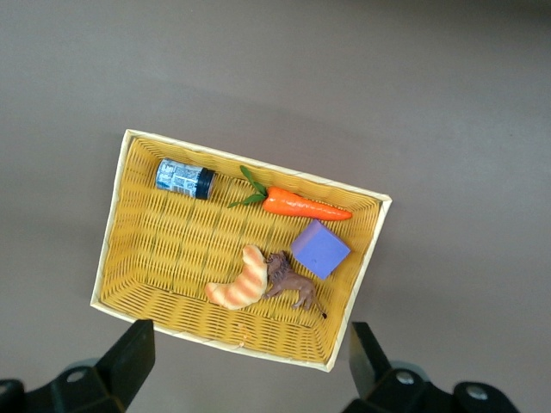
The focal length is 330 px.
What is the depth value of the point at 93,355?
The depth is 22.8 inches.
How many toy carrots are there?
There is one toy carrot.
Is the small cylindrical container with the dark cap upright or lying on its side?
It is lying on its side.
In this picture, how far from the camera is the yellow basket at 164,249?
Somewhere near 21.6 inches.
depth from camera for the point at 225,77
Roughly 20.0 inches from the viewpoint.
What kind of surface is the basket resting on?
The basket is resting on a plain, smooth grey surface.
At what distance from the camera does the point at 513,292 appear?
Maybe 22.1 inches.
